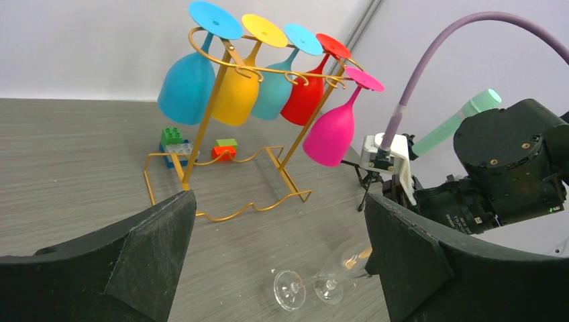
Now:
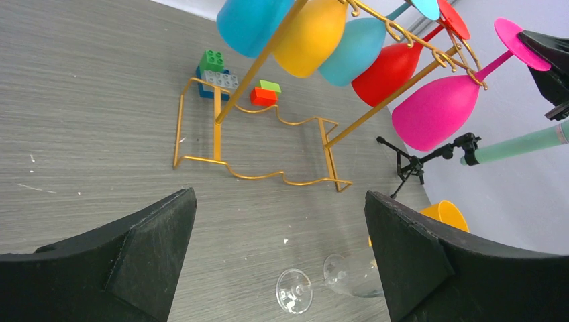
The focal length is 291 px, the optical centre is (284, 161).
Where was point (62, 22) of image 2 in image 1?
[35, 139]
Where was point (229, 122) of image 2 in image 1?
[195, 180]
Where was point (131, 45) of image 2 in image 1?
[98, 142]
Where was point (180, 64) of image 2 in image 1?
[144, 145]
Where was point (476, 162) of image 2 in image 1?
[416, 156]
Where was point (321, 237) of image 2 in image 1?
[304, 259]
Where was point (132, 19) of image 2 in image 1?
[94, 120]
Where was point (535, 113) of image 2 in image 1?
[450, 103]
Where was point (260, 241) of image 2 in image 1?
[249, 276]
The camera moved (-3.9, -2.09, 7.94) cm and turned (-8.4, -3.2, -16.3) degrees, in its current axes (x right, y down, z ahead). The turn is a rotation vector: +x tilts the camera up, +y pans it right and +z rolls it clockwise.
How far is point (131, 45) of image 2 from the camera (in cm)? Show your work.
In image 1: (98, 142)
Lens distortion: small
Corrected for the turn = (98, 142) rotated by (8.4, 3.2, 16.3) degrees = (133, 51)
Shift in y = 51 − 45 = 6 px, too small to triangulate
Estimated depth ≈ 50.9 cm
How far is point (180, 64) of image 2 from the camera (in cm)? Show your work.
In image 1: (144, 145)
Lens distortion: small
Corrected for the turn = (144, 145) rotated by (8.4, 3.2, 16.3) degrees = (176, 66)
Shift in x = 176 − 180 = -4 px, too small to triangulate
Estimated depth ≈ 55.1 cm
